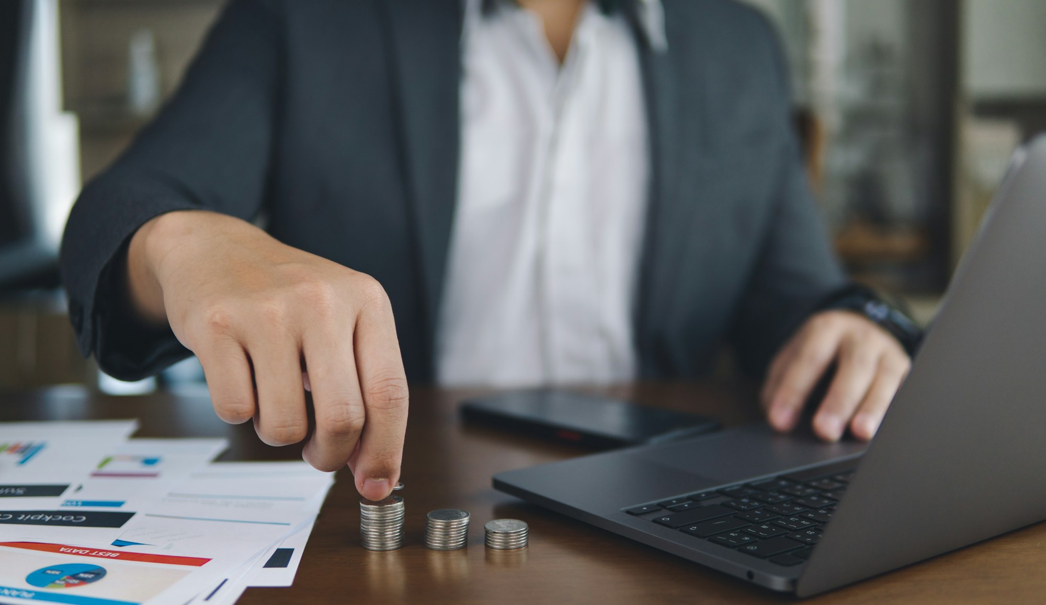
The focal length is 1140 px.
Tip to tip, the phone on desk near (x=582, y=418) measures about 17 cm.
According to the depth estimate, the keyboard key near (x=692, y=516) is 54 cm from the camera.
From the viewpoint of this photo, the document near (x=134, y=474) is 64 cm away.
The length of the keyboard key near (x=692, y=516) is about 4 cm.
